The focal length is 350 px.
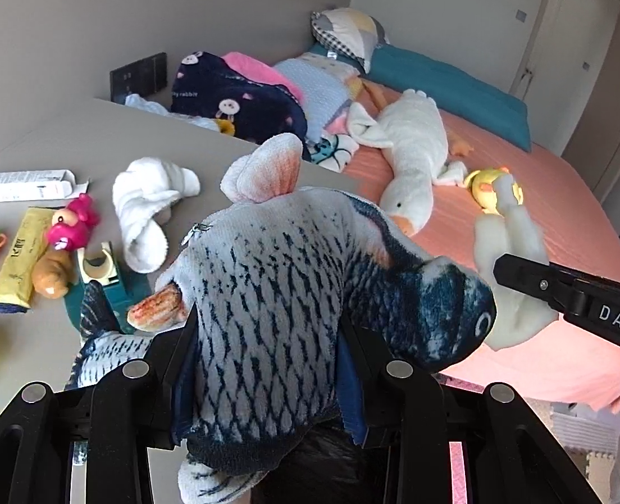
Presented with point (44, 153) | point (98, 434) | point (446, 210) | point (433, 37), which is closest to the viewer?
point (98, 434)

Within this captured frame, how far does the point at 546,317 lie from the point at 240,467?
0.599 feet

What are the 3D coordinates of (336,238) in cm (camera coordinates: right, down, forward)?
(0.9, -0.5, 12.0)

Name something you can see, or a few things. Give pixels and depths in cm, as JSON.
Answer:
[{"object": "pink toy", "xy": [72, 223], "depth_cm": 26.0}, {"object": "plush fish", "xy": [297, 285], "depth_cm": 9.8}, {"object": "white box", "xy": [22, 186], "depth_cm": 28.4}, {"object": "black bag", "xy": [314, 493], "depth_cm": 74.8}, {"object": "bed", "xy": [566, 234], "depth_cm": 113.6}, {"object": "rolled white towel", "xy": [151, 206], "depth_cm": 26.7}]

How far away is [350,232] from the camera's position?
12.9 cm

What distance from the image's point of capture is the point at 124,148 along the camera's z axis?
1.334 feet

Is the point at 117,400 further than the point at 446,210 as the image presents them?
No

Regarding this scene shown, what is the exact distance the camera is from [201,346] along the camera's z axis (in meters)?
0.09

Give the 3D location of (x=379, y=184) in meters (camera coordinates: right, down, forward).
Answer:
(0.205, -0.193, 0.983)

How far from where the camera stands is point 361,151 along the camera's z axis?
1.11 m

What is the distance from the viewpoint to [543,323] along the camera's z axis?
6.76 inches

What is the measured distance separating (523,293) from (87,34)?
0.66 m

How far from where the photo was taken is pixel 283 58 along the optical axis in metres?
1.38

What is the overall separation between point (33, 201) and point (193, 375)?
1.208 feet

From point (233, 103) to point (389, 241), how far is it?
1.920ft

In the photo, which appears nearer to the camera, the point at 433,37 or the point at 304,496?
the point at 304,496

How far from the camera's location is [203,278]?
0.305 ft

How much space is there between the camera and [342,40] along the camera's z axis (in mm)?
1560
